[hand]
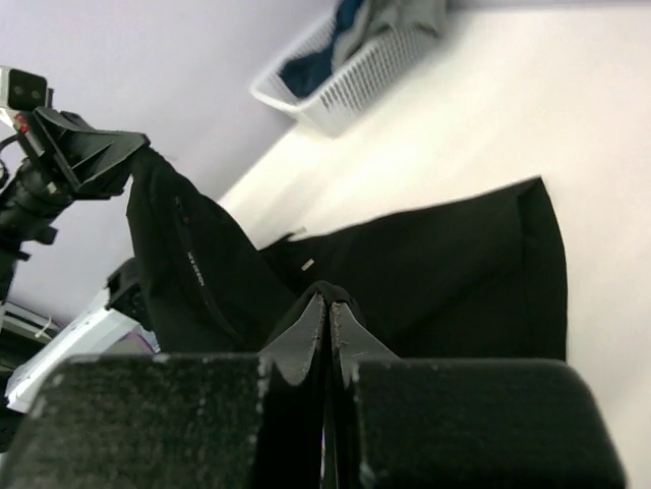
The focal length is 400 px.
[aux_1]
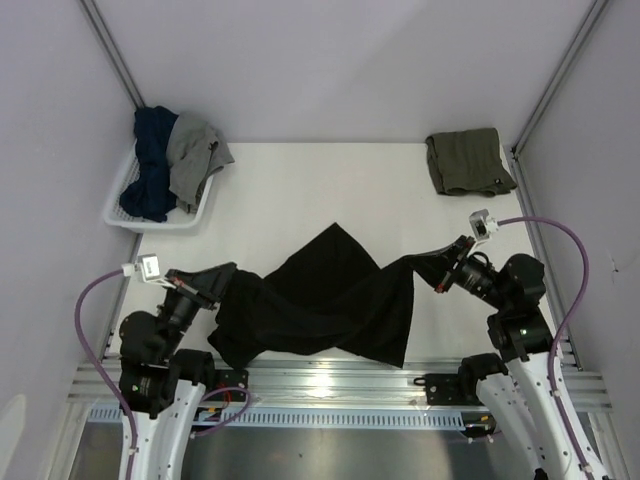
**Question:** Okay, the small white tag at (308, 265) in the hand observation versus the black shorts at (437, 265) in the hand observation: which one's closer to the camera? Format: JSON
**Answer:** {"estimate": "black shorts"}

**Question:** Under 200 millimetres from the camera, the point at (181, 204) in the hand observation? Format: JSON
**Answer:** {"estimate": false}

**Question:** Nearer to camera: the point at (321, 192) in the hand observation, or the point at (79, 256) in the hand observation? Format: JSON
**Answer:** {"estimate": "point at (321, 192) in the hand observation"}

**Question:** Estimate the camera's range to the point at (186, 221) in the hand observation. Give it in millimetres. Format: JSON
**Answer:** {"estimate_mm": 410}

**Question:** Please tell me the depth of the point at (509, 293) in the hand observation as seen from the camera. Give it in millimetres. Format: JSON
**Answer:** {"estimate_mm": 389}

